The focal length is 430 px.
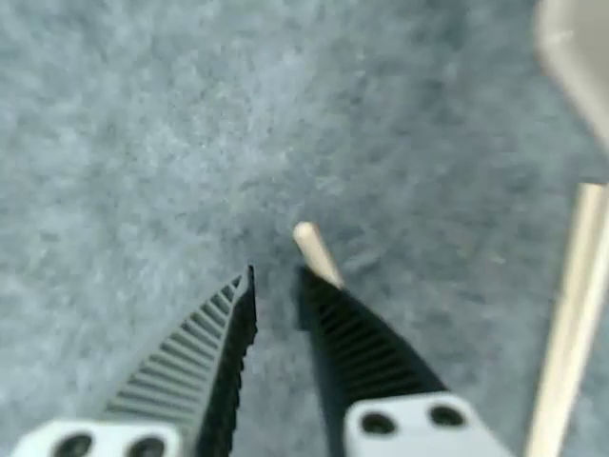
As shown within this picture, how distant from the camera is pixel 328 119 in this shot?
0.12 m

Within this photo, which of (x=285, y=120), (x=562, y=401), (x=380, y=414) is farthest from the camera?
(x=562, y=401)

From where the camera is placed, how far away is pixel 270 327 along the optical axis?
134 millimetres

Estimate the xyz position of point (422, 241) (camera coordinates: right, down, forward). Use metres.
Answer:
(0.037, 0.004, 0.136)

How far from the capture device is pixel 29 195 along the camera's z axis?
0.12 metres

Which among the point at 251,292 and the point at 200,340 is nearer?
the point at 200,340

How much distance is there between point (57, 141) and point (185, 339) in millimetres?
63

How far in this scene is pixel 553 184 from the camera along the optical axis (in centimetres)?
13.9

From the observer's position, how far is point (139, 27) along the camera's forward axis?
0.11m

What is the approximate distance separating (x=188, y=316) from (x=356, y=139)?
0.07 metres

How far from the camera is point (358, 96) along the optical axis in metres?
0.12

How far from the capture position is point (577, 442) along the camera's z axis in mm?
163

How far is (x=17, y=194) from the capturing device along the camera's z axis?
11.5cm

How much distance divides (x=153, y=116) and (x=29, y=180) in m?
0.04

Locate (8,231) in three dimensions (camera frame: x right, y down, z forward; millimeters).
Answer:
(-80, 0, 117)

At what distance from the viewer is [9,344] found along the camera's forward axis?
0.12m

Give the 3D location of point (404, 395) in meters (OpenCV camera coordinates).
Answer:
(0.019, 0.032, 0.083)

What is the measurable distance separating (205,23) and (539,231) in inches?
4.73

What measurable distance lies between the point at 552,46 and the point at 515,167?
36 mm

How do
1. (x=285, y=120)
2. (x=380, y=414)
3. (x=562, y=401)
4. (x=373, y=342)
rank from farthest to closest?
(x=562, y=401), (x=285, y=120), (x=373, y=342), (x=380, y=414)

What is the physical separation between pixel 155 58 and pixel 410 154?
0.251ft

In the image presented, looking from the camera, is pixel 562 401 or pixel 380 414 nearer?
pixel 380 414

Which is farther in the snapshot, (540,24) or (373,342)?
(540,24)
